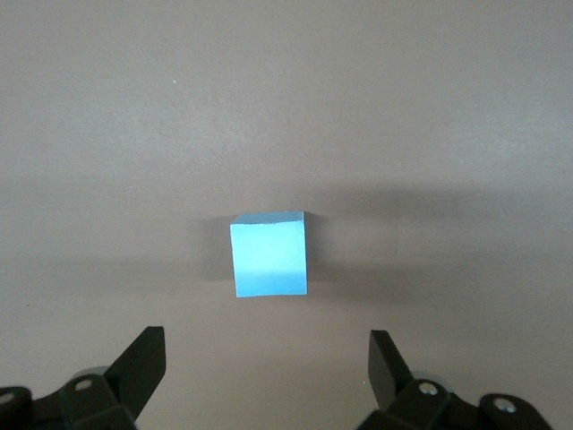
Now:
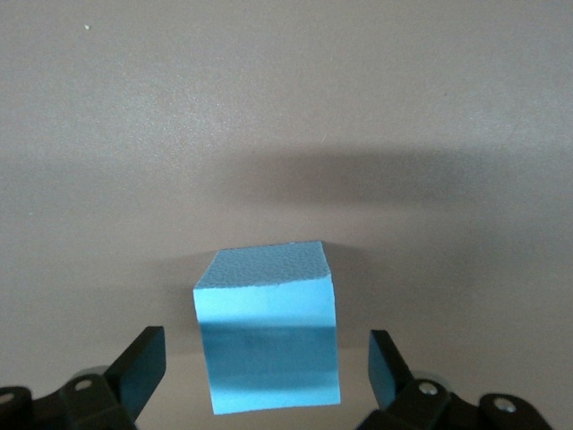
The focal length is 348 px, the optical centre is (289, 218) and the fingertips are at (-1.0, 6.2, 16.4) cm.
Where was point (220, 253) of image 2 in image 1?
[242, 215]
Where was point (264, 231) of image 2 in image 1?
[269, 203]
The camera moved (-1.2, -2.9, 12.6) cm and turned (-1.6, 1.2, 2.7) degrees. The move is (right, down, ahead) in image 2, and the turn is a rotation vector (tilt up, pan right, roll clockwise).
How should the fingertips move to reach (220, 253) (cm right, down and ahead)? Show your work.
Same point in image 1: (242, 215)
Lens distortion: small
Without the rotation = (242, 215) rotated by (1.6, -1.2, -2.7) degrees = (234, 208)
Parallax in y = 208 - 253 = -45 px
Pixels from centre = 208 - 218 = -10 px
Depth = (focal length · move down - pixels from centre · move ahead) / parallax = (348 · (-2.9) - (-10) · 12.6) / (-45) = (-1009.2 - (-126)) / (-45) = -883.2 / (-45) = 19.6 cm
Right of the camera = (x - centre x) · depth / focal length = (220 - 289) · 19.6 / 348 = -3.9 cm
Down from the camera = (y - centre y) · depth / focal length = (253 - 218) · 19.6 / 348 = 2.0 cm
From the fingertips = (right, down, depth) - fingertips = (-3.9, 2.0, 19.6) - (-1.0, 6.2, 16.4) = (-2.9, -4.2, 3.2) cm
Between the fingers? no
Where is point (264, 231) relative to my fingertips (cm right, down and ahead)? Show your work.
Same point in image 1: (269, 203)
Lens distortion: small
Without the rotation = (269, 203) rotated by (1.6, -1.2, -2.7) degrees = (261, 194)
Parallax in y = 194 - 231 = -37 px
Pixels from centre = 194 - 218 = -24 px
Depth = (focal length · move down - pixels from centre · move ahead) / parallax = (348 · (-2.9) - (-24) · 12.6) / (-37) = (-1009.2 - (-302.4)) / (-37) = -706.8 / (-37) = 19.1 cm
Right of the camera = (x - centre x) · depth / focal length = (264 - 289) · 19.1 / 348 = -1.4 cm
Down from the camera = (y - centre y) · depth / focal length = (231 - 218) · 19.1 / 348 = 0.7 cm
From the fingertips = (right, down, depth) - fingertips = (-1.4, 0.7, 19.1) - (-1.0, 6.2, 16.4) = (-0.4, -5.5, 2.7) cm
Between the fingers? no
